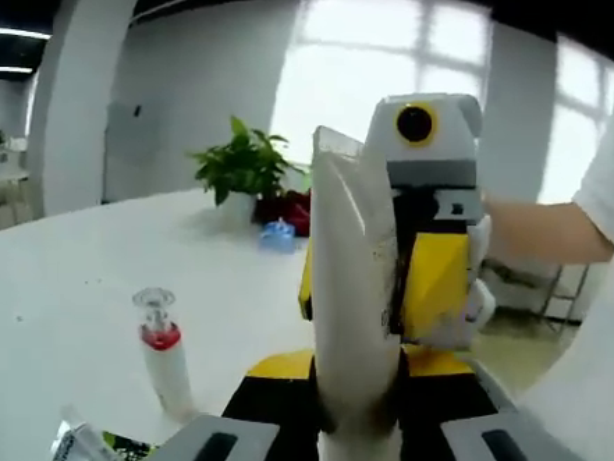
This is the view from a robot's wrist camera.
Input: How much farther into the scene does the point at (354,130) lie than the white squeeze tube at (355,340) in meters? Roughly is fine. Tell me briefly.
Output: 2.1 metres, approximately.
Input: What distance separates the point at (244,160) from the camera in meters? Roughly is fine. Tell me briefly.
Output: 1.0 metres or so.
Input: Tell me the depth offset from the small pump bottle at (163,351) to the point at (582,284). In meters, please. Roughly is fine. Answer in a sentence.
Output: The point at (582,284) is 1.3 metres farther back.
